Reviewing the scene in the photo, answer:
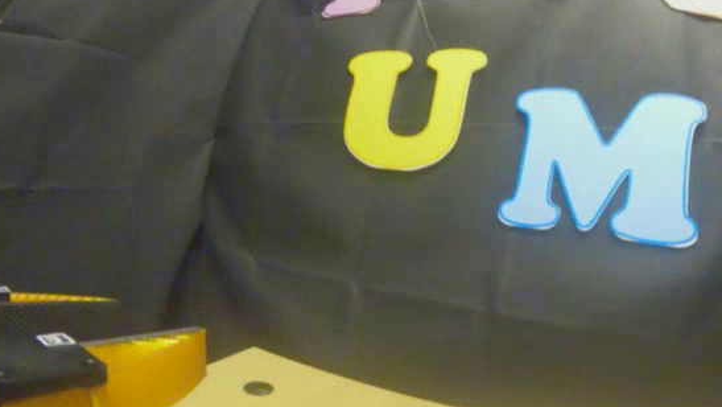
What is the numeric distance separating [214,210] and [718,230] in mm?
1145

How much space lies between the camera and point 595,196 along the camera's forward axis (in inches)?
25.37

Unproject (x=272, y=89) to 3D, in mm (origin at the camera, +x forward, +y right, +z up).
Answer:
(1118, -262, 353)

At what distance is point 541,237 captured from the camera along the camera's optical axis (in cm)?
68.2

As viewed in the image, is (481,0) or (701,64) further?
(481,0)

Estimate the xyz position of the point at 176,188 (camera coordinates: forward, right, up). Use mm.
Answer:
(1022, -486, 62)

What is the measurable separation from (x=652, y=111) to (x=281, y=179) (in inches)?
32.35

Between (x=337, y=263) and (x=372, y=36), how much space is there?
2.053 feet

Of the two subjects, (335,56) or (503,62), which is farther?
(335,56)

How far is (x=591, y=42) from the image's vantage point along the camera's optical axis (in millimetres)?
714

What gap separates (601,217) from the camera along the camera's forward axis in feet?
2.072

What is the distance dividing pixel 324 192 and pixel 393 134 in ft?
0.689

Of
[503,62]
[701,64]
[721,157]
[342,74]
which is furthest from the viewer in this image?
[342,74]

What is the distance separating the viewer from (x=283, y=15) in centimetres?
114.9

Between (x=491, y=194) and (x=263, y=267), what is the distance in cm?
58.1

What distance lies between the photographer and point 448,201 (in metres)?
0.796

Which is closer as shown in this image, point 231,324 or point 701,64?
point 701,64

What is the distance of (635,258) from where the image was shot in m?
0.584

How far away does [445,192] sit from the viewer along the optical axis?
31.62 inches

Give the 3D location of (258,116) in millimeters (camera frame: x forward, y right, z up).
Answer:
(1118, -294, 267)

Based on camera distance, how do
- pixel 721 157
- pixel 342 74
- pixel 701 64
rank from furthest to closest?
pixel 342 74 → pixel 701 64 → pixel 721 157

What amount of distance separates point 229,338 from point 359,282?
1.451 ft

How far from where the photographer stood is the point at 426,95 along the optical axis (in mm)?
883
